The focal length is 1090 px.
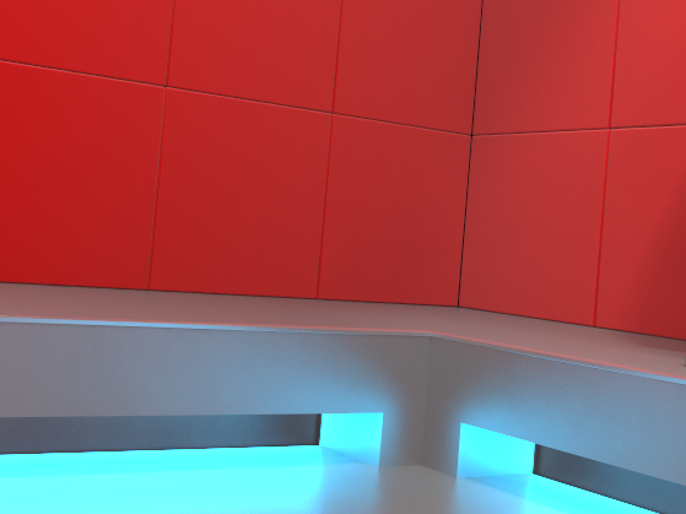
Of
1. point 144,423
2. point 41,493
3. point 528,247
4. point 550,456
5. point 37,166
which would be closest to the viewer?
point 41,493

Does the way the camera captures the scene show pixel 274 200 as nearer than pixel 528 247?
Yes

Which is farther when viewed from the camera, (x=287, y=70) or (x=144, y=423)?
(x=287, y=70)

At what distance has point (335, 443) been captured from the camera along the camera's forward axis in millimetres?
2154

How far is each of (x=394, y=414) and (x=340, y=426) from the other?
0.14 metres

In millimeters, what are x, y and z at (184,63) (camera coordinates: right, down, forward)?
(-389, -478, 2640)

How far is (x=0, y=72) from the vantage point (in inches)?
93.2

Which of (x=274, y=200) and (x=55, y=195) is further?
(x=274, y=200)

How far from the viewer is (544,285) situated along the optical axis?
9.67ft

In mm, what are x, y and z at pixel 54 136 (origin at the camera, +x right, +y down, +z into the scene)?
(-665, -277, 2454)

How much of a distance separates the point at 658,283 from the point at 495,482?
2.85ft

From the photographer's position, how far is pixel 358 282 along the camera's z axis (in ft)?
9.83

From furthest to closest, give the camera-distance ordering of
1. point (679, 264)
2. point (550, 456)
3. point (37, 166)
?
point (679, 264) → point (37, 166) → point (550, 456)

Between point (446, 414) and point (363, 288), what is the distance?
983mm

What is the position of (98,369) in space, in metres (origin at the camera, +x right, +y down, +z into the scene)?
(-0.38, 0.18, 1.70)

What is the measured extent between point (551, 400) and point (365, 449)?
0.40 m

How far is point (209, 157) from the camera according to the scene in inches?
106

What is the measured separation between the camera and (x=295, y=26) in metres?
2.82

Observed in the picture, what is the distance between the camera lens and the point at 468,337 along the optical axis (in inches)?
79.8

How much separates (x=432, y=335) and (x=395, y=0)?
1.26 metres

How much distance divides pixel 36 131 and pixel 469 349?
43.7 inches

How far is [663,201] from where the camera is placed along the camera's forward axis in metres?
2.66

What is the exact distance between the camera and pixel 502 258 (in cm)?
308
